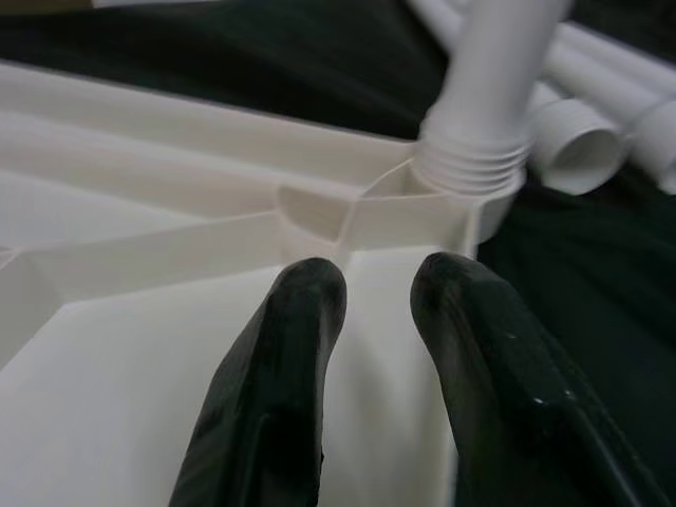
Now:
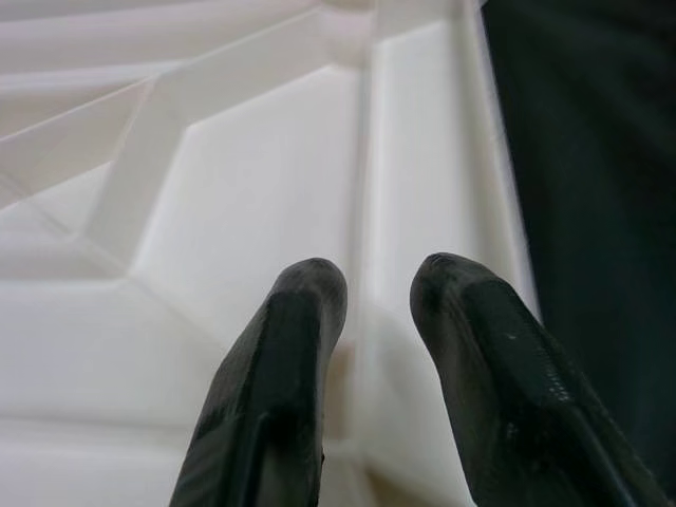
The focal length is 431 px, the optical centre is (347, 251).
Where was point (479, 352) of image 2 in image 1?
on the gripper
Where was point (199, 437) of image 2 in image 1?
on the gripper
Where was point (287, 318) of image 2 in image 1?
on the gripper
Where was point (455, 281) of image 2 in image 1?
on the gripper
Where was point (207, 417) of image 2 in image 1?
on the gripper
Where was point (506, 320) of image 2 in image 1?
on the gripper
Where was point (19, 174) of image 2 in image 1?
out of view
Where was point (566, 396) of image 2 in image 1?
on the gripper
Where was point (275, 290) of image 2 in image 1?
on the gripper
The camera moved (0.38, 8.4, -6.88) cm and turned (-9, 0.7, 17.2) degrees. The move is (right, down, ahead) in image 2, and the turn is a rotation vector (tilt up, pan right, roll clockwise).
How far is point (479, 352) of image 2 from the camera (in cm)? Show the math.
Same point in image 1: it moves with the camera, so can't triangulate
Estimated depth ≈ 6.4 cm
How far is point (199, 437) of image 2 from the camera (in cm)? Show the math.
Same point in image 1: it moves with the camera, so can't triangulate
Estimated depth ≈ 5.9 cm
